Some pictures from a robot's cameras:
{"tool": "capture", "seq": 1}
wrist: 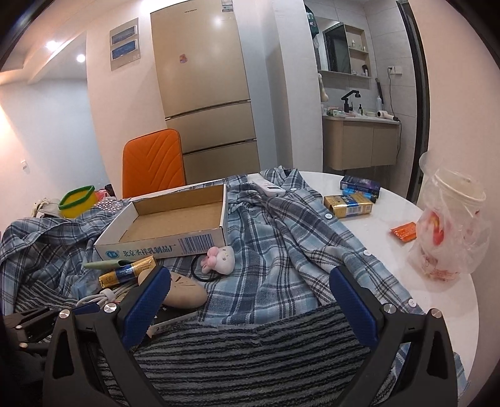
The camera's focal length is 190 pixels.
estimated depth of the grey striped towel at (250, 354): 11.4cm
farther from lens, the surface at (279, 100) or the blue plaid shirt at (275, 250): The surface at (279, 100)
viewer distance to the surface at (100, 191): 229.5cm
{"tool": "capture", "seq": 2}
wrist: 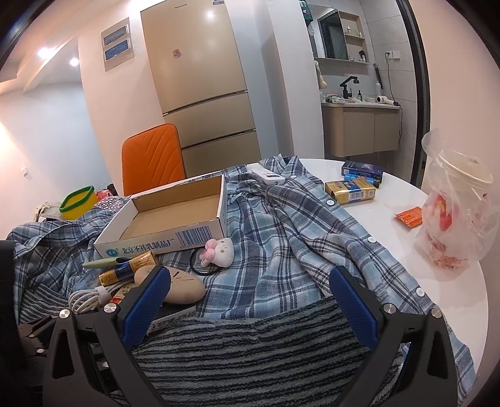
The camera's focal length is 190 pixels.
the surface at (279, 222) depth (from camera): 29.1cm
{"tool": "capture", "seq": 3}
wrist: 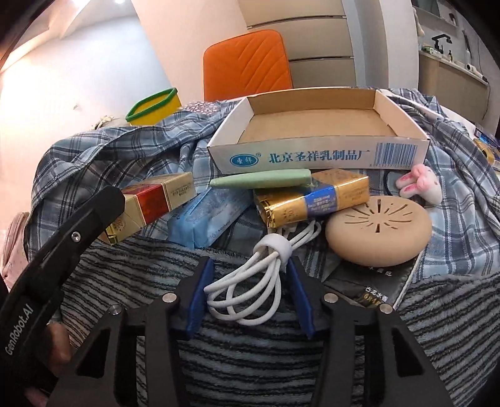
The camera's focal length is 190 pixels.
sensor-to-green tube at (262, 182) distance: 12.4cm
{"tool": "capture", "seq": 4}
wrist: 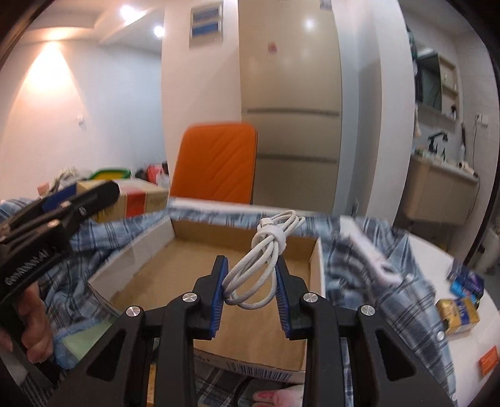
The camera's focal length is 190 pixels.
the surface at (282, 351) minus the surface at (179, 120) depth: -137.1cm
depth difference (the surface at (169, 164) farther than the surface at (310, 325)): 168.3cm
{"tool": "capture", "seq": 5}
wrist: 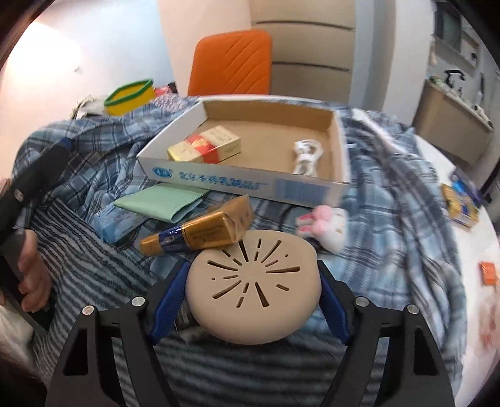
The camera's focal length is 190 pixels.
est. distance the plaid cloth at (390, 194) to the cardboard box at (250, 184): 17.3cm
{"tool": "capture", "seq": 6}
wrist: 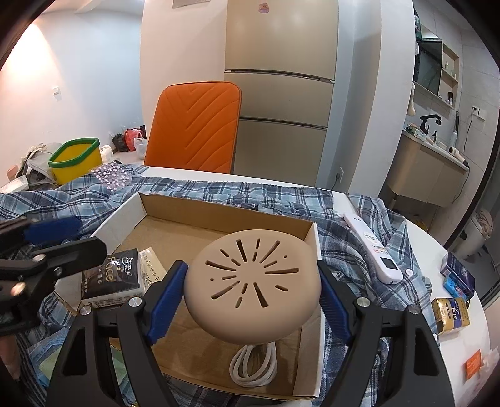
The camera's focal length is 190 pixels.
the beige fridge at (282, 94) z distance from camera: 76.4cm
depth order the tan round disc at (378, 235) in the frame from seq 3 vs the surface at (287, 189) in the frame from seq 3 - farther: The surface at (287, 189) in the frame from seq 3
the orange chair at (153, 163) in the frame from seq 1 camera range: 69.8cm
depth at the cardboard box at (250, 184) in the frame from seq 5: 18.6cm
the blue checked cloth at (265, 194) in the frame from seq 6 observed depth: 31.6cm
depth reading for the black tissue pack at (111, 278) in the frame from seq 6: 12.3cm
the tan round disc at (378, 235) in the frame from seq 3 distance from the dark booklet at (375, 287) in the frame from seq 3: 3.1cm
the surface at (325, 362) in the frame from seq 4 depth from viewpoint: 4.2cm
